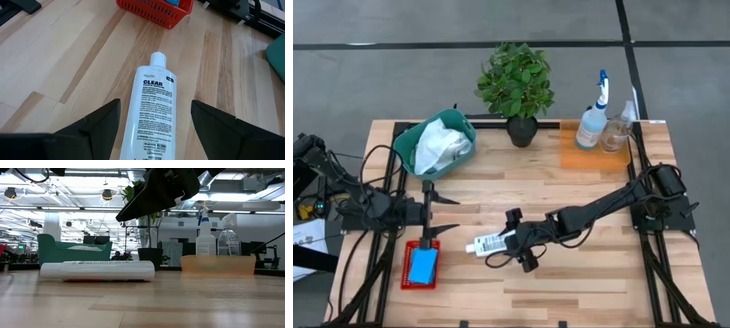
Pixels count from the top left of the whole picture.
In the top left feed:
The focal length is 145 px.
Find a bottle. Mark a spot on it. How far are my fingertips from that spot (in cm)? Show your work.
Where the fingertips would meet: at (156, 105), depth: about 10.9 cm
Bottle: at (153, 104), depth: about 18.7 cm
Ahead = object depth - fingertip depth = 18.7 - 10.9 = 7.8 cm
Right of the fingertips: about 0.3 cm
Down from the fingertips: about 1.2 cm
Distance = sqrt(ahead^2 + right^2 + down^2) = sqrt(7.8^2 + 0.3^2 + 1.2^2) = 7.9 cm
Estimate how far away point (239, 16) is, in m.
0.37
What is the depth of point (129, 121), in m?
0.18
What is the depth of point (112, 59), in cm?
24.0
